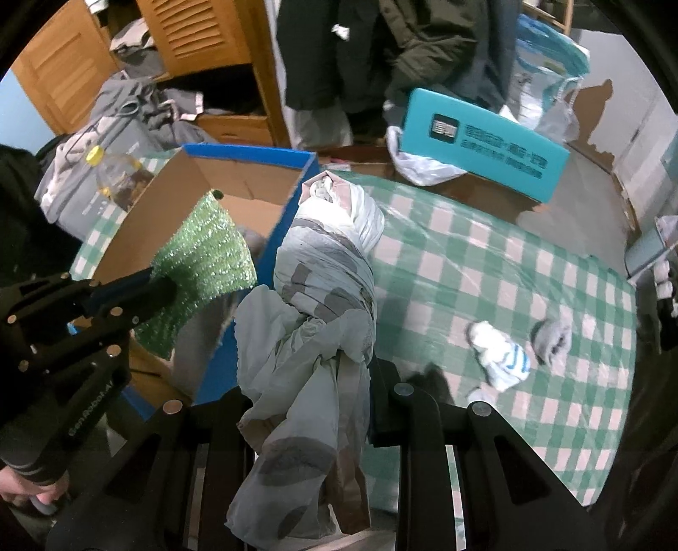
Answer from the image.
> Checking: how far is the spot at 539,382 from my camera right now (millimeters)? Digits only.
241
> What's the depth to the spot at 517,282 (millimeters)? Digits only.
293
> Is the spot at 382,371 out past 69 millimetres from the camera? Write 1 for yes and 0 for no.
1
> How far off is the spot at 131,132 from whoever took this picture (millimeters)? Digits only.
445
